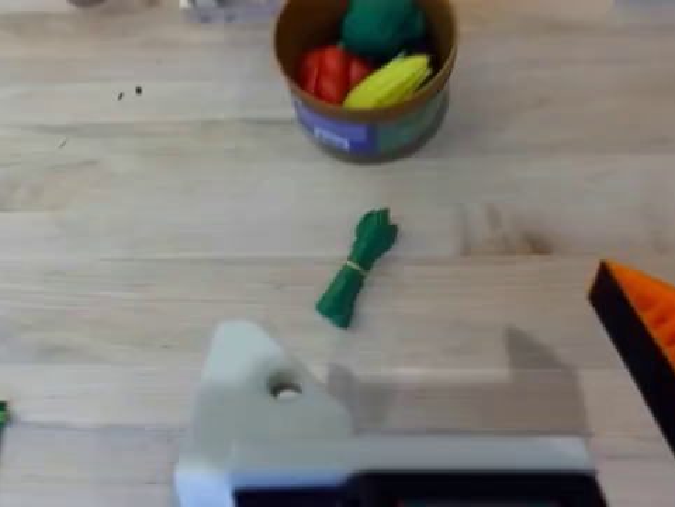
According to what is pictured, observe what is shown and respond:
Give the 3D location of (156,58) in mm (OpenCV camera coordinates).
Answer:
(-181, -195, 523)

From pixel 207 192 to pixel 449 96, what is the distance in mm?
237

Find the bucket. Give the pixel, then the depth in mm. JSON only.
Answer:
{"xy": [366, 71], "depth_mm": 419}

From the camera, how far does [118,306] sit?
0.44m

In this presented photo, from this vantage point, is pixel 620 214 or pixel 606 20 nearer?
pixel 620 214

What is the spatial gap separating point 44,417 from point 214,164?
0.837ft

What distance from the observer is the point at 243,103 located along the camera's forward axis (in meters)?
0.49

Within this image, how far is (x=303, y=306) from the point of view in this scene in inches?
16.67

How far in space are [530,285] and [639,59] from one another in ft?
0.79

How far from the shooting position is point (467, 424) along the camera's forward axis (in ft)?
1.25

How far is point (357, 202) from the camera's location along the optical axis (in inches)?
17.56

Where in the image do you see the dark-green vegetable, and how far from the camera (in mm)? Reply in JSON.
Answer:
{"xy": [359, 265], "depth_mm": 404}

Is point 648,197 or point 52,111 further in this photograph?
point 52,111

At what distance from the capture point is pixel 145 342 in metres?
0.43

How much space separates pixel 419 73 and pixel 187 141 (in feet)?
0.76

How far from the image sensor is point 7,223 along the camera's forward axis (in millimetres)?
482

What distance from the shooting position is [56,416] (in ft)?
1.39

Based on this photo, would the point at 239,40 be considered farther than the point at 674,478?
Yes

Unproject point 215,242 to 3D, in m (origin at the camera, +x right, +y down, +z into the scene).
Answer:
(-0.106, -0.009, 0.451)

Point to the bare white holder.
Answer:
[253, 409]
